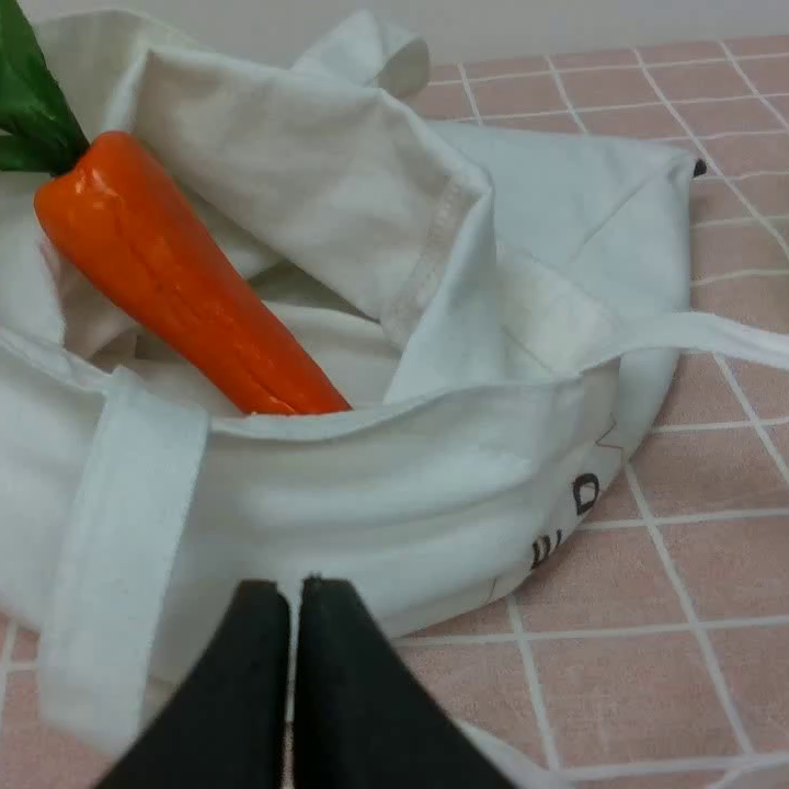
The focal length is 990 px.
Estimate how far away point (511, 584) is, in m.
0.278
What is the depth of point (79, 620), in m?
0.205
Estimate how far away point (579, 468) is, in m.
0.284
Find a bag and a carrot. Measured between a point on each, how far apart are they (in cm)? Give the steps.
Bag: pixel (460, 253), depth ≈ 27.8 cm
Carrot: pixel (115, 212), depth ≈ 27.3 cm
Difference across the image ≈ 9.7 cm
Depth difference = 27.8 − 27.3 = 0.5 cm
Total distance = √(difference across the image² + depth difference²) = √(9.7² + 0.5²) = 9.7 cm
